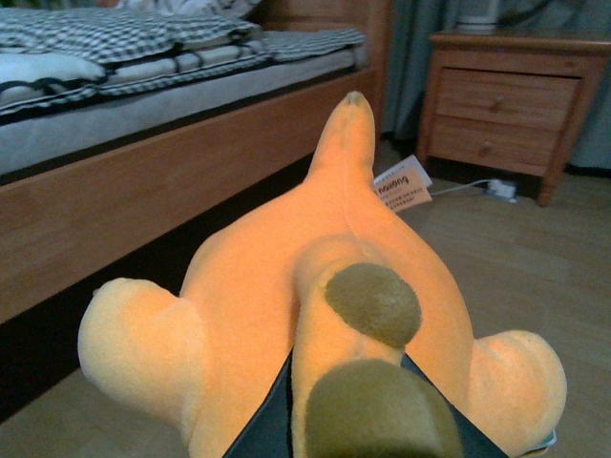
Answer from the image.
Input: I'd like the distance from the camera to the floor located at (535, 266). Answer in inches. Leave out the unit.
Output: 41.5
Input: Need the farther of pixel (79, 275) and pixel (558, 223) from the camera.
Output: pixel (558, 223)
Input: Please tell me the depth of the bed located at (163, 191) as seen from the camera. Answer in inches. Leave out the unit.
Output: 25.4
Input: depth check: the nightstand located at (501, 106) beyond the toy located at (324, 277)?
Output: Yes
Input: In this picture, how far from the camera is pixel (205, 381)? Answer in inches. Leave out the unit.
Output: 4.5
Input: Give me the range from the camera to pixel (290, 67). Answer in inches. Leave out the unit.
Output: 33.4
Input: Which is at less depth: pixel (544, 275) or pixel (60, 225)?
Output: pixel (60, 225)
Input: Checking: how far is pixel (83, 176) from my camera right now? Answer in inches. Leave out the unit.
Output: 20.7
